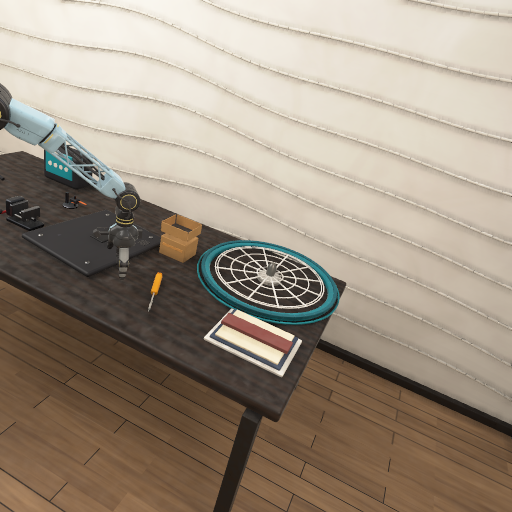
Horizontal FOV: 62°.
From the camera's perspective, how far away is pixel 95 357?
2.265 meters

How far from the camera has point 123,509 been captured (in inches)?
64.12

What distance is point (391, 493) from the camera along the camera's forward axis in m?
1.951

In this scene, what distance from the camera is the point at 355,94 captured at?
213.0 centimetres

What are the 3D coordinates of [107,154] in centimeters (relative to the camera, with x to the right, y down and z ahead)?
(-102.1, -69.8, 289.9)

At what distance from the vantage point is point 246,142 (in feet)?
8.099

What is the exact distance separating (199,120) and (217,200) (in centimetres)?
49.4

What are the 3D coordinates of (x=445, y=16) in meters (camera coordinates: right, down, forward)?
(0.846, -1.069, 1.883)

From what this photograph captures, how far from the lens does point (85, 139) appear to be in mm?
2927

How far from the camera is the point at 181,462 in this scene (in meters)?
1.851

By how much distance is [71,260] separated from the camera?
5.438 ft

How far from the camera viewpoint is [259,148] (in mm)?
2450

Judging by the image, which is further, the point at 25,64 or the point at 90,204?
the point at 25,64

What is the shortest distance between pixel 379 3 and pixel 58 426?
2.416 m

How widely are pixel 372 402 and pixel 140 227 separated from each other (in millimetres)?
1628

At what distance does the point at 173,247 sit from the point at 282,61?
1.169m

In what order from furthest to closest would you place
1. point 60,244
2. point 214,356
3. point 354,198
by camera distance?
point 354,198
point 60,244
point 214,356

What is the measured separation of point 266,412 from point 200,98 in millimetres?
1884

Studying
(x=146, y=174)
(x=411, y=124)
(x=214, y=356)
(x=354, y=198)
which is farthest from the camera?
(x=146, y=174)

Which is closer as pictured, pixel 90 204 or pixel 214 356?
pixel 214 356

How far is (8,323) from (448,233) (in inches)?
95.81

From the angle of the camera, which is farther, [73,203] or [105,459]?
[73,203]

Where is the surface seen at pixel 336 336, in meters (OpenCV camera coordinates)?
(0.516, 0.516, 2.702)
